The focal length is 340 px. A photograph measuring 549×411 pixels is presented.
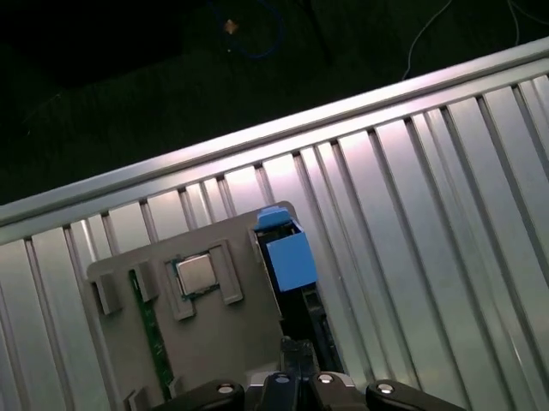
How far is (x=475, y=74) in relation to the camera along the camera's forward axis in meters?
0.346

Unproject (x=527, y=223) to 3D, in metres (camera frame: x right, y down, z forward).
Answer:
(0.252, 0.014, 0.335)

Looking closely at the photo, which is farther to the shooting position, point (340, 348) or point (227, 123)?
point (227, 123)

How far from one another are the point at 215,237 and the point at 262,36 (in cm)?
107.9

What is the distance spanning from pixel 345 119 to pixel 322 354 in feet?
0.806

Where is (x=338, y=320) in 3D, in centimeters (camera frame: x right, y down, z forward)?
(6.1, 10.6, 32.2)

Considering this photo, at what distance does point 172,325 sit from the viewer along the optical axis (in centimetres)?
31.3

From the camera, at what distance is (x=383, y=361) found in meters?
0.321

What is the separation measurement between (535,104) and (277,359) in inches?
14.31

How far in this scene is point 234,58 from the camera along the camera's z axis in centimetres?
118.1

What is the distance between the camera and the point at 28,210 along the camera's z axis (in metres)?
0.326

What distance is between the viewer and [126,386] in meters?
0.307

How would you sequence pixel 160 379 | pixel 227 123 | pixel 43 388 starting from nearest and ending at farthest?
1. pixel 160 379
2. pixel 43 388
3. pixel 227 123

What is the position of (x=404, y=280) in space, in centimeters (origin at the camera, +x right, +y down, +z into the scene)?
(12.6, 6.9, 32.7)

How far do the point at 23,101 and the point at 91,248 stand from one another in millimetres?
1159

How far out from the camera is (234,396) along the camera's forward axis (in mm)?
102

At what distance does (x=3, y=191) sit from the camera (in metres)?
1.146

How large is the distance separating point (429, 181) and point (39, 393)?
16.76 inches

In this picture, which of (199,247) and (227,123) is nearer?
(199,247)

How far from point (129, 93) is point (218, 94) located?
0.306 meters

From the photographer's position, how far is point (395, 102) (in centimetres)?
35.1

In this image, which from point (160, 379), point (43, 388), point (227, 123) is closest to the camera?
point (160, 379)

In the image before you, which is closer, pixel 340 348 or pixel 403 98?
pixel 340 348
